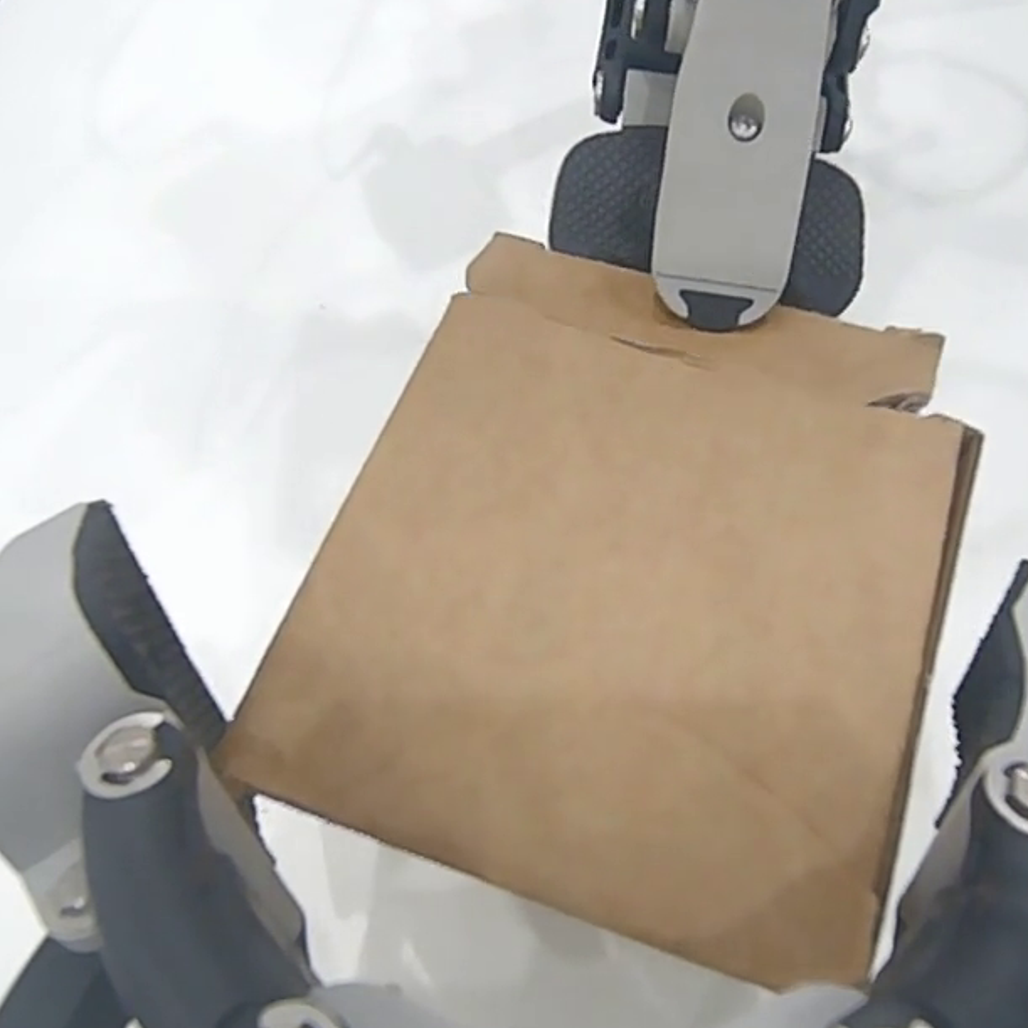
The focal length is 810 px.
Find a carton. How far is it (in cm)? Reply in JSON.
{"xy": [611, 702], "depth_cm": 10.5}
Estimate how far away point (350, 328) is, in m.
0.230
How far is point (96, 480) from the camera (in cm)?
21.1
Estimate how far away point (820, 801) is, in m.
0.101
